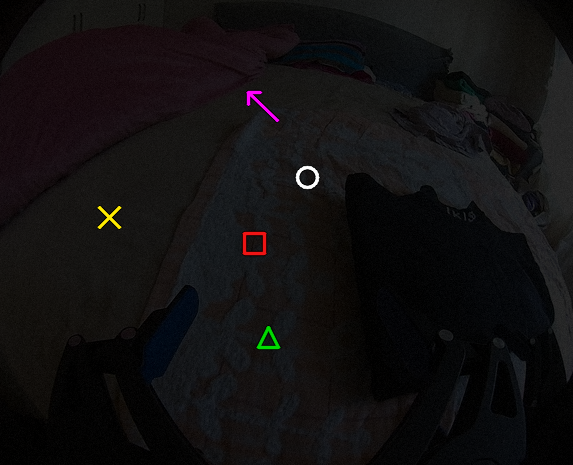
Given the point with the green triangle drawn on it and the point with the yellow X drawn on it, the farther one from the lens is the point with the yellow X drawn on it.
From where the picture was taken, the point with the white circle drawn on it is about 28 cm away.
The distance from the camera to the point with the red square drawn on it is 21 cm.
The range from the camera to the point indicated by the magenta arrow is 62 cm.
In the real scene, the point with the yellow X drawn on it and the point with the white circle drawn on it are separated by 26 cm, point to point.
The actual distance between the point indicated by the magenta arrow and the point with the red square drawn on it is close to 63 cm.
